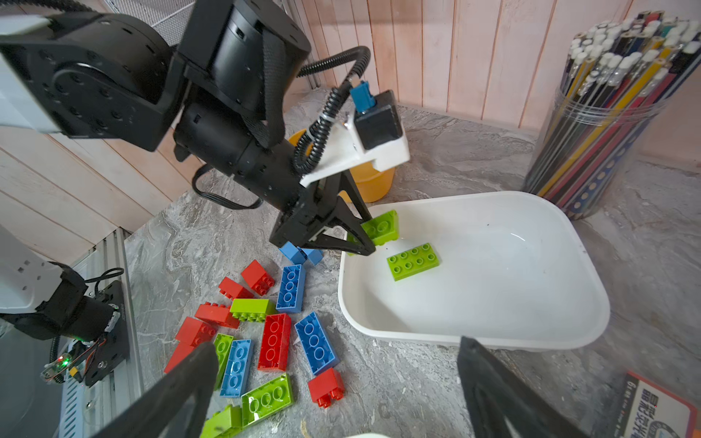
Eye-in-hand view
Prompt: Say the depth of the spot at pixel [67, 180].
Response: around 58.9cm

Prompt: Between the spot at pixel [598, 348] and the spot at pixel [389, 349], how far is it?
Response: around 20.2cm

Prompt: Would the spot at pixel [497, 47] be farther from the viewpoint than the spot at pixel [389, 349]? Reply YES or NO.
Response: YES

